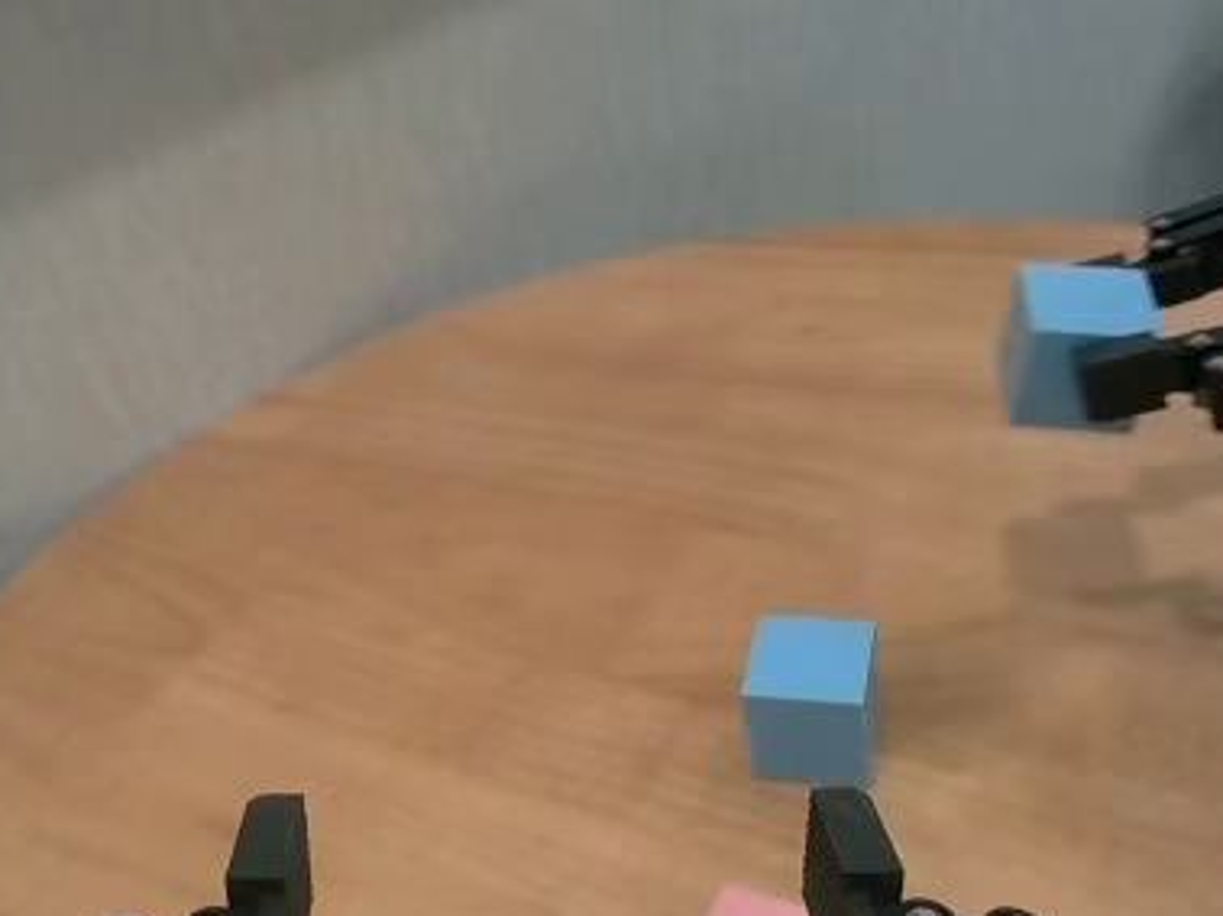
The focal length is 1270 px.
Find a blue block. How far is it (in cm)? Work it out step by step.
Location: (804, 694)
Endpoints: (808, 616), (808, 781)
Size in the image = 781 - 616 = 165 px
Actual size ≈ 4.1 cm
Depth = focal length × actual size / size in the image = 1270 × 4.1 / 165 = 31.6 cm
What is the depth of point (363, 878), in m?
0.33
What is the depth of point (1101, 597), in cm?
35.0
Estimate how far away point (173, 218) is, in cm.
51.6
